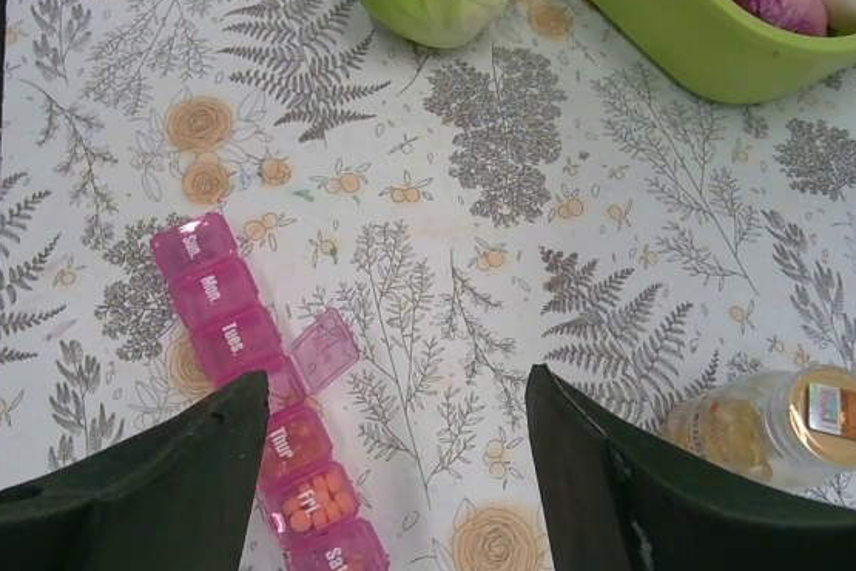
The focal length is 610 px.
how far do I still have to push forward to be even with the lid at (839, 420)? 3 cm
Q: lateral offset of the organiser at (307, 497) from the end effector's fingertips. 4 cm left
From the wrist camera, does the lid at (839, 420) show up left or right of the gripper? Right
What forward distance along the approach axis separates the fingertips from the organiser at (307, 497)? 3 cm
